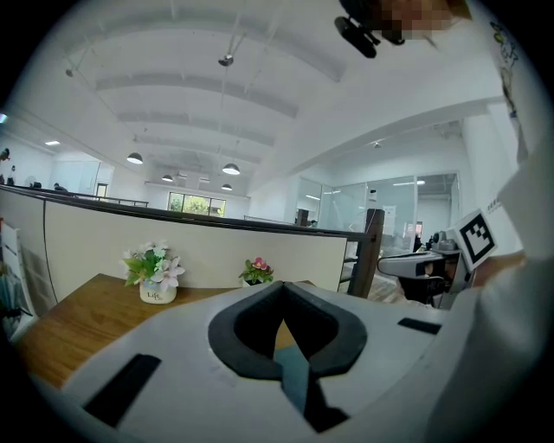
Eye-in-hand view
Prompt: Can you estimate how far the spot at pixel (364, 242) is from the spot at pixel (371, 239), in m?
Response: roughly 0.12 m

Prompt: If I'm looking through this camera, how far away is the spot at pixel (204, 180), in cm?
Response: The depth is 461 cm.

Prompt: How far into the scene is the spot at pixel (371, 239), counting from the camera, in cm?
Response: Around 111 cm.

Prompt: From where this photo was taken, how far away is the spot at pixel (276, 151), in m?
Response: Around 3.64 m.

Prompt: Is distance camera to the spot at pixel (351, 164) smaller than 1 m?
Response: No

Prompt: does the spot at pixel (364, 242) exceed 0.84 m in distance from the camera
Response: Yes

